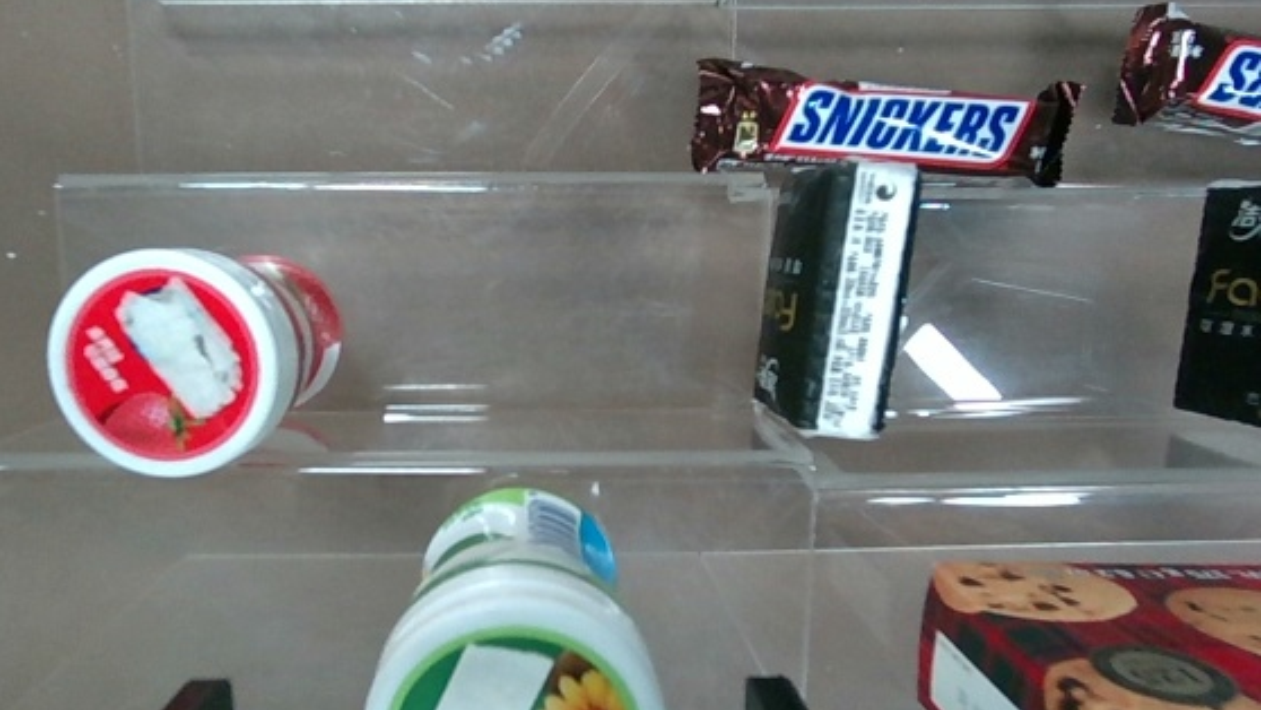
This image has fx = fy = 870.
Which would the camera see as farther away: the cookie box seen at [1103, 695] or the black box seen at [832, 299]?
The black box.

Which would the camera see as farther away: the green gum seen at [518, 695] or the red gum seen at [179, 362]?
The red gum.

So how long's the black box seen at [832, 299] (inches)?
About 2.9in.

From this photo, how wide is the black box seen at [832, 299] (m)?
About 0.042m.

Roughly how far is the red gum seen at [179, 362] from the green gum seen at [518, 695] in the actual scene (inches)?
About 4.5in.

